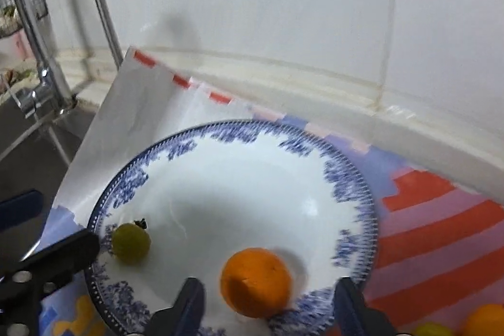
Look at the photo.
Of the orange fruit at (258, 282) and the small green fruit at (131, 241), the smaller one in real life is the small green fruit.
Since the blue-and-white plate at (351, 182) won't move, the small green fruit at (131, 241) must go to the right in the image to meet it.
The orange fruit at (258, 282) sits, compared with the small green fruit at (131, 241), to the right in the photo.
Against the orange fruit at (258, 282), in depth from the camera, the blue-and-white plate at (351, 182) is farther.
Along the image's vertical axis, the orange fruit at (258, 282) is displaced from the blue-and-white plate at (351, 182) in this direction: down.
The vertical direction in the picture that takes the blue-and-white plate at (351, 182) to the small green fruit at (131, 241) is down.
